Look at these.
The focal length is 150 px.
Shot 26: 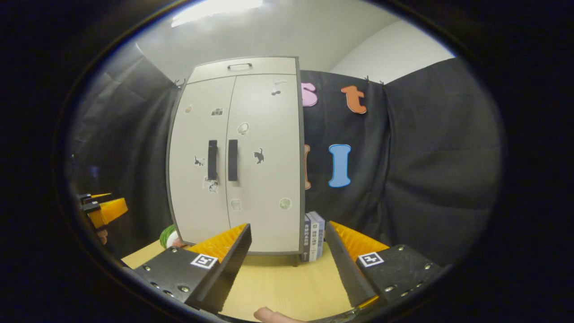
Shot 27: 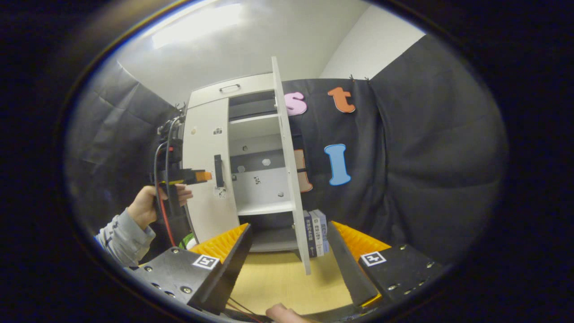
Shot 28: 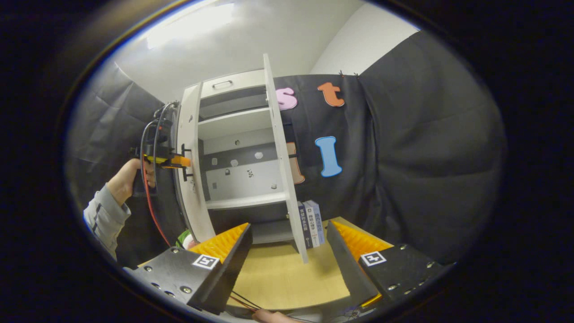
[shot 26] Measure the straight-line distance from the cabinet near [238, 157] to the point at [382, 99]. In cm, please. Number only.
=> 123.9
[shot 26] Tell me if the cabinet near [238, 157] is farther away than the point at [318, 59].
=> No
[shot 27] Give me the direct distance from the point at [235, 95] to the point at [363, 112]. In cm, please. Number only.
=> 92.4
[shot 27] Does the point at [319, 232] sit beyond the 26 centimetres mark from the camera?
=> Yes
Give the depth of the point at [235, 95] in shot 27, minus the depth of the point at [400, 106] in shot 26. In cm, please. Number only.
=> -16.5
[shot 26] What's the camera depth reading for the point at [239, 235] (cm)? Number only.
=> 11.8
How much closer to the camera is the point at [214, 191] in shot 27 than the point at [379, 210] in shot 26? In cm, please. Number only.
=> 47.8
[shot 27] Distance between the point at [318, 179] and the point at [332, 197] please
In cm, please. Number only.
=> 18.4
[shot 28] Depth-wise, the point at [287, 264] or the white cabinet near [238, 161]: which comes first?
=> point at [287, 264]
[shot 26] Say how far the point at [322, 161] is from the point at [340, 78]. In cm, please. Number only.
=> 88.0
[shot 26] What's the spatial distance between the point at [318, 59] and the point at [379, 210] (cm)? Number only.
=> 225.3
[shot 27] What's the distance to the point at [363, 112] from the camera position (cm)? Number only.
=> 94.6
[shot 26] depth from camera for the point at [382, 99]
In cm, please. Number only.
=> 92.1
